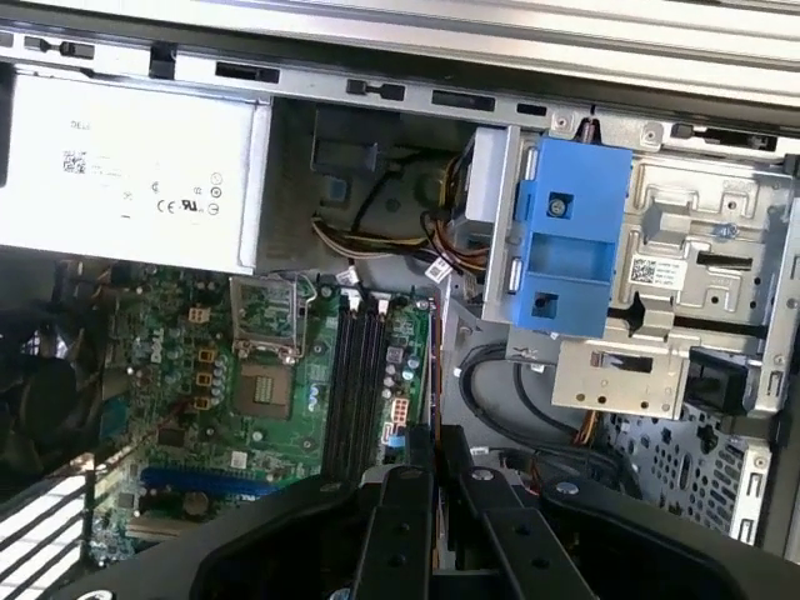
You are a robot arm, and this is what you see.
1. Pushed sideways the long way to the frame's border, which border does the motherboard @ 268,381 hit, right or left?
right
2. From the viewpoint of someone looking out from the camera, is the motherboard @ 268,381 on their right or left?
left
